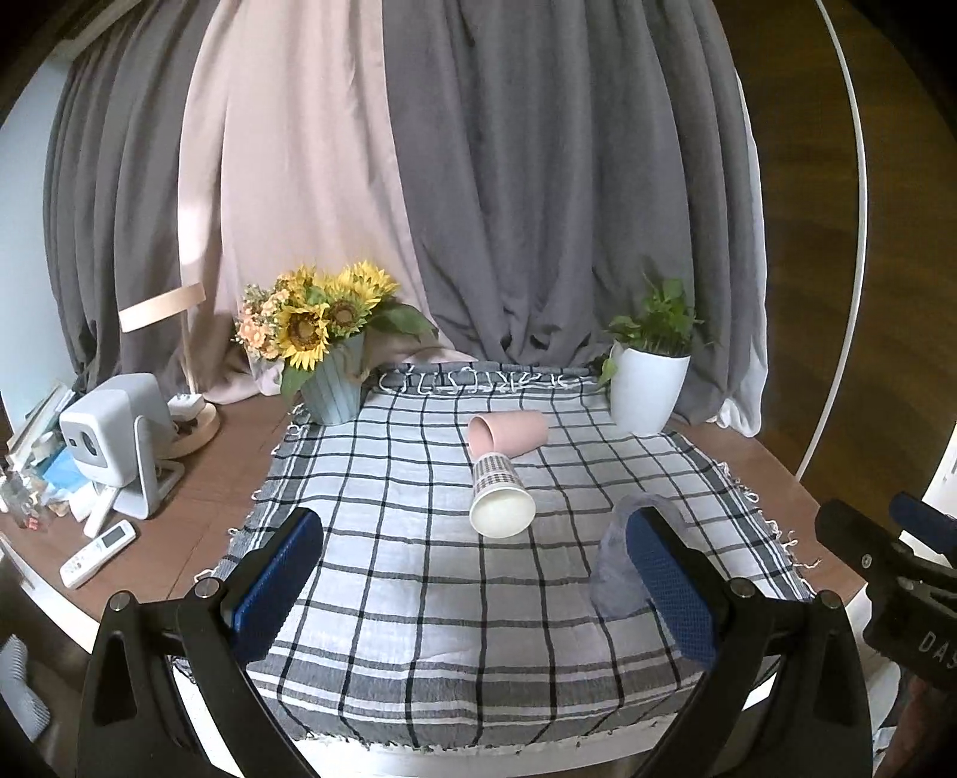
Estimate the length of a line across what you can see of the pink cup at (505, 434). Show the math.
Physical size ≈ 11.9 cm
Edges: (468, 436), (547, 432)
Size in pixels = √((547 − 468)² + (436 − 432)²) = 79 px
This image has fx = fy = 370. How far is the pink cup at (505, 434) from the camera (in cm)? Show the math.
Distance from the camera = focal length × physical size / size in pixels = 370 × 11.9 / 79 = 55.7 cm
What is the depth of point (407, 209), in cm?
63.5
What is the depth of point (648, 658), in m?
0.25
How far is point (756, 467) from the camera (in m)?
0.51
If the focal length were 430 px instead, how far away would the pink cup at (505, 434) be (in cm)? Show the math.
Distance from the camera = focal length × physical size / size in pixels = 430 × 11.9 / 79 = 64.8 cm
